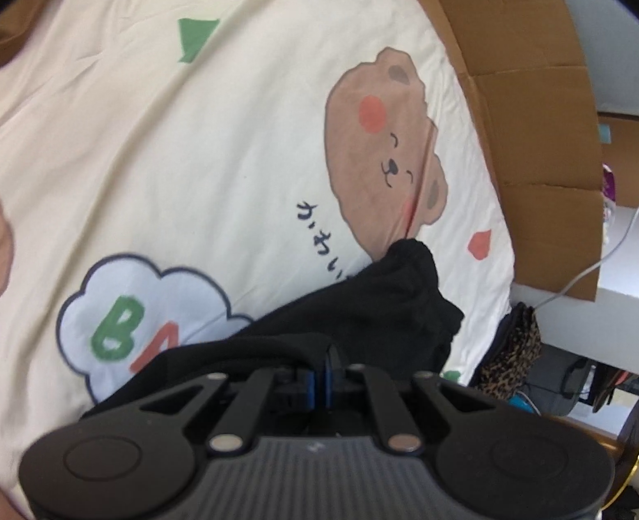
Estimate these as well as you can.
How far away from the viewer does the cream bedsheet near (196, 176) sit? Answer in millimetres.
around 176 millimetres

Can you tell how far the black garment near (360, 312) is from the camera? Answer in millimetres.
around 225 millimetres

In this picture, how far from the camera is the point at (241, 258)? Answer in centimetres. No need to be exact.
around 21 centimetres

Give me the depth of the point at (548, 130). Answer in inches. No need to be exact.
around 14 inches

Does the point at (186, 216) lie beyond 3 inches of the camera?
yes

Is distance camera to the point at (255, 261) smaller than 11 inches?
yes

